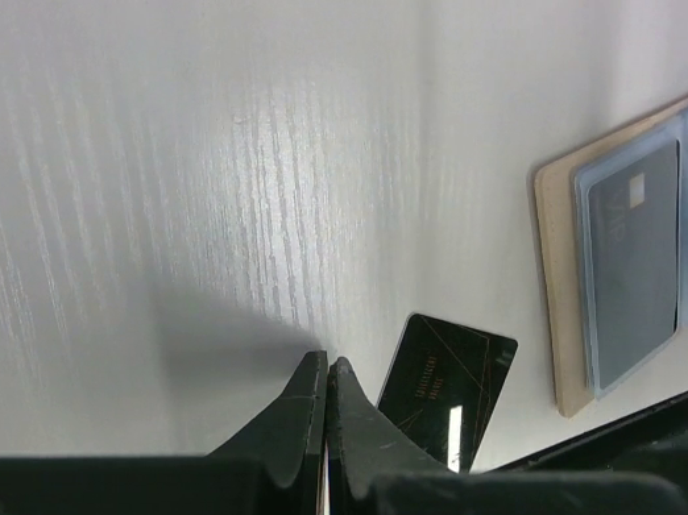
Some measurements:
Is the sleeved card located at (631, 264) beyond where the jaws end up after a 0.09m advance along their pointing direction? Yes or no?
No
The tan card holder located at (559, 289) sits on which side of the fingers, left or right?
Right
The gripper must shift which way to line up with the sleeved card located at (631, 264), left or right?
Right
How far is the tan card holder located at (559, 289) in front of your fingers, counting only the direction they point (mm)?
42mm
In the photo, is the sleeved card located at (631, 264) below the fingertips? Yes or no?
No
